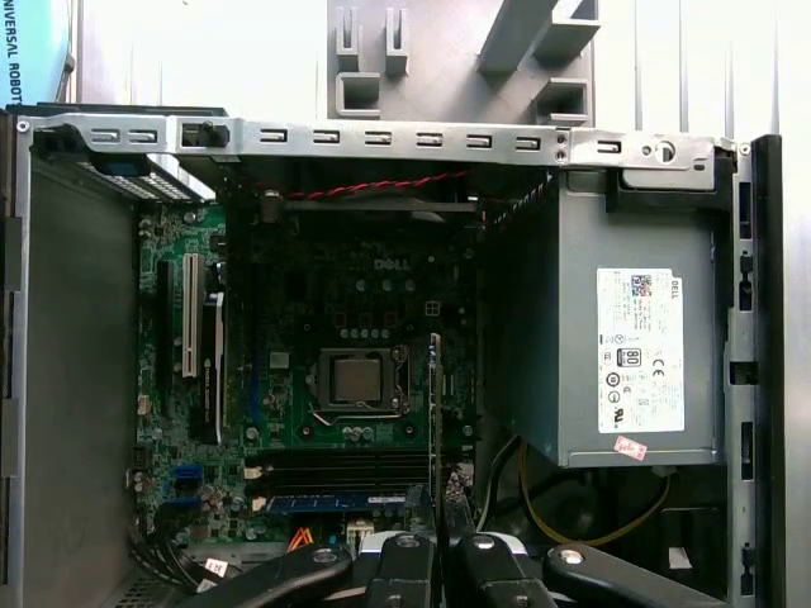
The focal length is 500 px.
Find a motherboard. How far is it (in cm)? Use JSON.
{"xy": [292, 386], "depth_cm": 36.5}
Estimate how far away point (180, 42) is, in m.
0.375
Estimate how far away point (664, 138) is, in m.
0.227
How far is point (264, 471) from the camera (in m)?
0.353
